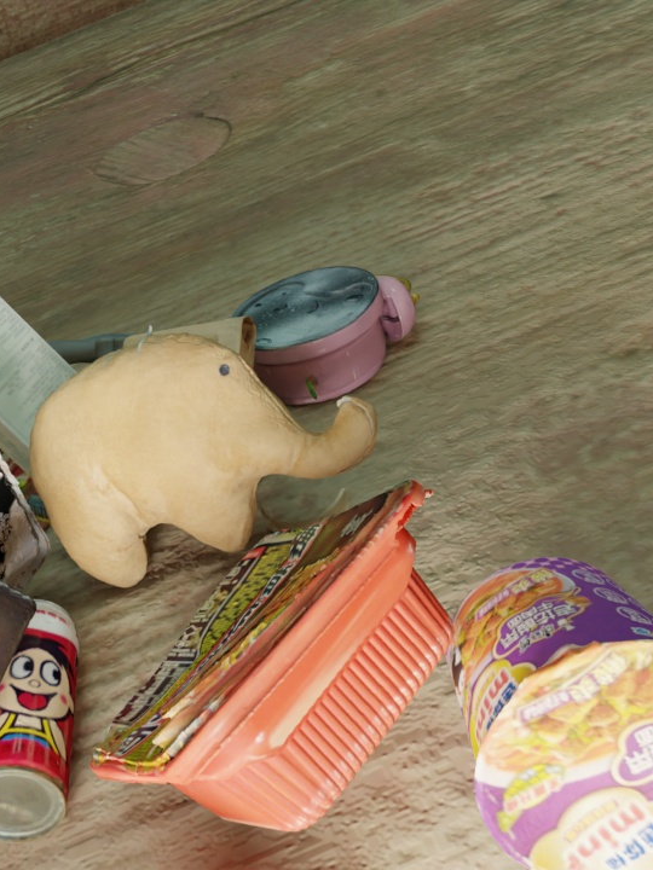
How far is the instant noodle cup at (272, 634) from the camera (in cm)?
50.1
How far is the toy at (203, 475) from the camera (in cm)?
66.4
